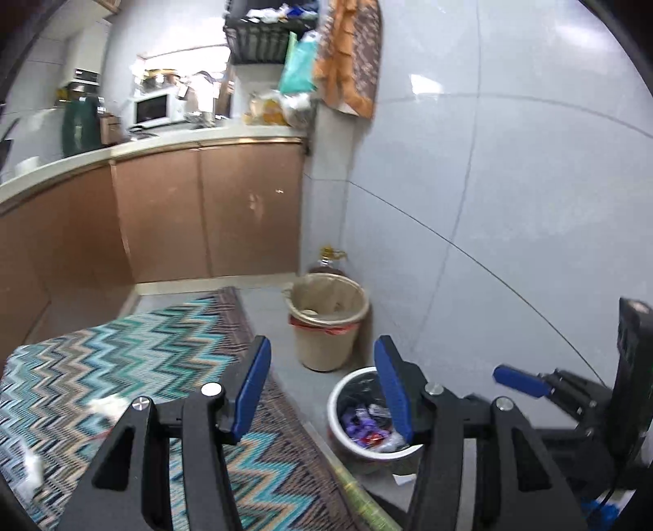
Prompt: What depth does the camera see point x=379, y=439 at, in centimeters? Tell me briefly.
Response: 52.9 centimeters, roughly.

Prompt: distance point x=496, y=405 and point x=242, y=446
Use centimeters. Tell me briefly.
Response: Looks like 26.9 centimeters.

Prompt: How far from the camera would you say point x=316, y=353 is, in centimeters? Tell me briefly.
Response: About 82.2 centimeters.

Prompt: Check which of point x=496, y=405 and point x=394, y=246 is farther from the camera. Answer in a sentence.
Response: Point x=394, y=246, it's more distant.

Prompt: Let me know the depth of point x=484, y=159. Use centimeters. Answer in a sentence.
Response: It's roughly 33.2 centimeters from the lens.

